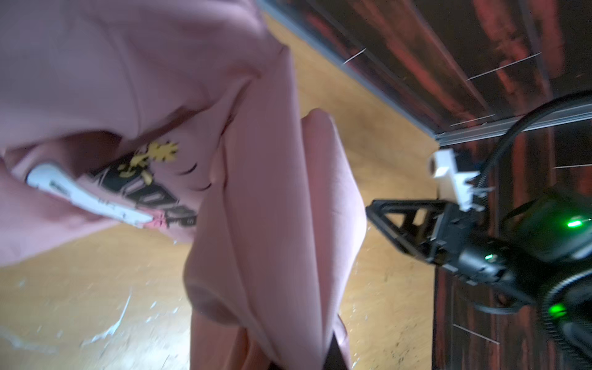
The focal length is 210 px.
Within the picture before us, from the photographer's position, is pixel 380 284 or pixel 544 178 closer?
pixel 380 284

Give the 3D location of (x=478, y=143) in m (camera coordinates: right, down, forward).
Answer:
(0.568, -0.141, 0.684)

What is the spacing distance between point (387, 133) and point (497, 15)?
0.865ft

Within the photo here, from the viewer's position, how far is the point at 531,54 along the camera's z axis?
38.9 centimetres

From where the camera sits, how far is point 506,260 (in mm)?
222

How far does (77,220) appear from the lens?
7.90 inches

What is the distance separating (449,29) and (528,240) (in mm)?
346

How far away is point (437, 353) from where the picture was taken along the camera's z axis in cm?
66.7

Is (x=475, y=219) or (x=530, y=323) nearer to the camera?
(x=475, y=219)

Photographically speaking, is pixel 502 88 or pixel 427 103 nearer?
pixel 502 88

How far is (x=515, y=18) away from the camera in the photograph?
0.33 metres

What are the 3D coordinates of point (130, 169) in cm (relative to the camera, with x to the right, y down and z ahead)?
(-14.4, -1.5, 17.0)

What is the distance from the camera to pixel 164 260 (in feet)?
0.82

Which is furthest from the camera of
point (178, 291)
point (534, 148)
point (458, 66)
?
point (534, 148)

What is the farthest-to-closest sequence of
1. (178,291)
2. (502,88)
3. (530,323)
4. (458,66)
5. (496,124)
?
(496,124) > (530,323) > (502,88) > (458,66) > (178,291)

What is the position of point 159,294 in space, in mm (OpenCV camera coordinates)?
(-174, 118, 247)

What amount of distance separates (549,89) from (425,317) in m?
0.63

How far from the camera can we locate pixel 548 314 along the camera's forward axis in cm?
21.0

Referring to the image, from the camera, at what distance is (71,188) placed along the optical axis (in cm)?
18.4

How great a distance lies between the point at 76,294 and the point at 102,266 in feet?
0.09

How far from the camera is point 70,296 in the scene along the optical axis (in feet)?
0.67

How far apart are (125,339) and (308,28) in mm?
523

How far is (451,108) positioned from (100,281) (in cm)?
79.4
